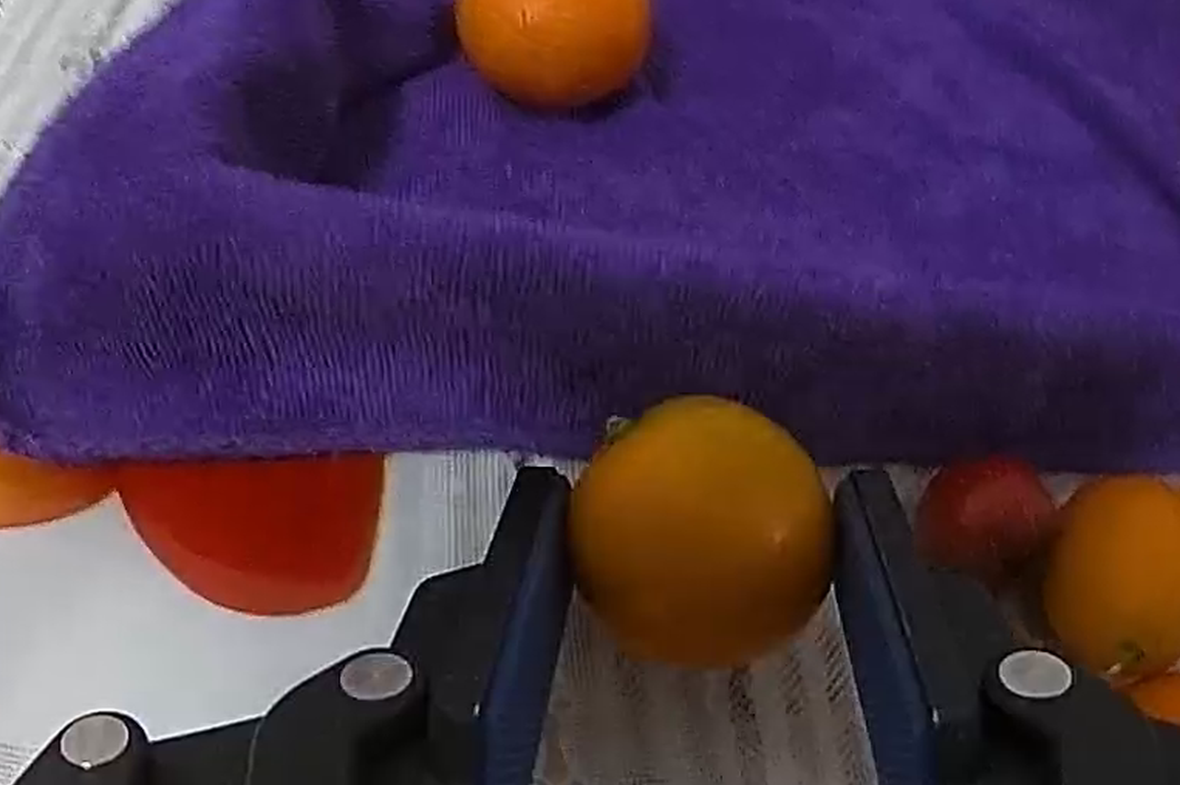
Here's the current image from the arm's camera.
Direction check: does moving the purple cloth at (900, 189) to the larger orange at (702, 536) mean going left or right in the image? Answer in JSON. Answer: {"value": "left"}
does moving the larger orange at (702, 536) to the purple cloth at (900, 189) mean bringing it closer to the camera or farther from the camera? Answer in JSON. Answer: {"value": "farther"}
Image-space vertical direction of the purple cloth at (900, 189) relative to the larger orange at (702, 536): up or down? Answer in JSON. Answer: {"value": "up"}
